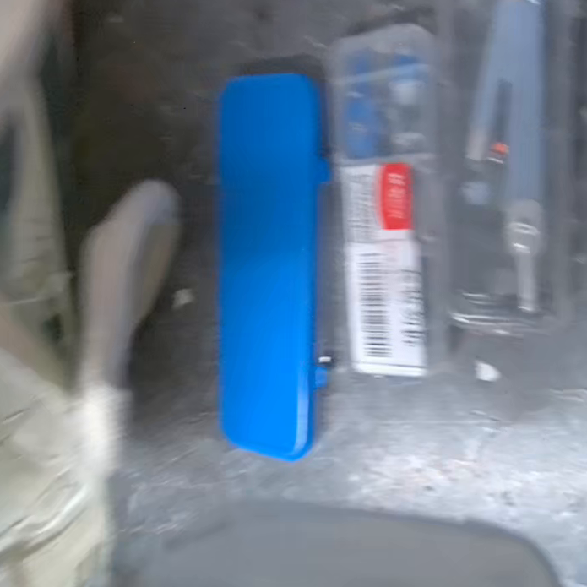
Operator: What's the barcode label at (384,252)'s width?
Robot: 3.5 cm
